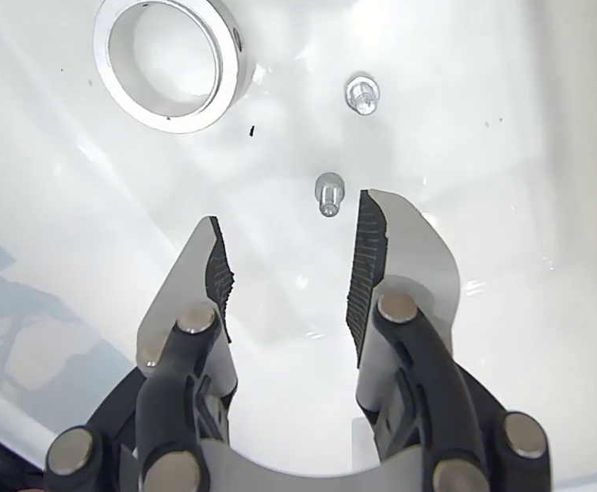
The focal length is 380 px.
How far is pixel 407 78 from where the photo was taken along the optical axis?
0.439 feet

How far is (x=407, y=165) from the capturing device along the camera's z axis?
0.154 m

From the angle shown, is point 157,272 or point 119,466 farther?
point 157,272

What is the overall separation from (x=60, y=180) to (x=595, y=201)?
0.785ft

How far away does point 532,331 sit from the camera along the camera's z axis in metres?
0.209

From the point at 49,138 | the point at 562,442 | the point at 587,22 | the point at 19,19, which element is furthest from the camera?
the point at 562,442

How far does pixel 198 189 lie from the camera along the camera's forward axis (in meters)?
0.172

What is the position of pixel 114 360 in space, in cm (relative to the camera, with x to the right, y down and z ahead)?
(-12.2, 7.6, 25.7)

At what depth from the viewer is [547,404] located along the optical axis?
0.247 metres

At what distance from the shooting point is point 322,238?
0.595 feet

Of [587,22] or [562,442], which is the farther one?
[562,442]

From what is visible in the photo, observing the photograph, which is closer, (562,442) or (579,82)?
(579,82)

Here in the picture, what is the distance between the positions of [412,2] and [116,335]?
0.236 meters

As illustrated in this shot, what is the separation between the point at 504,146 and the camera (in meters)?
0.145

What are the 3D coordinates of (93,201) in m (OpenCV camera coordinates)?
(-0.097, -0.020, 0.181)

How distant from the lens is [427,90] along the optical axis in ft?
0.444

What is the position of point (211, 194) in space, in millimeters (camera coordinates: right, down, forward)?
(-41, -22, 173)

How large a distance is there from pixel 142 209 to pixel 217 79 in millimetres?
80

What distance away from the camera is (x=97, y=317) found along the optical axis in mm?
231

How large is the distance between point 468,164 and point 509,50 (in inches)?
1.77

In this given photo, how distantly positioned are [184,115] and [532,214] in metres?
0.152

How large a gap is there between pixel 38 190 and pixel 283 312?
13.2 cm

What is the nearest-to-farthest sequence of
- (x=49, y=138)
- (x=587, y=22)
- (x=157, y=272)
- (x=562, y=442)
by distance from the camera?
(x=587, y=22) < (x=49, y=138) < (x=157, y=272) < (x=562, y=442)
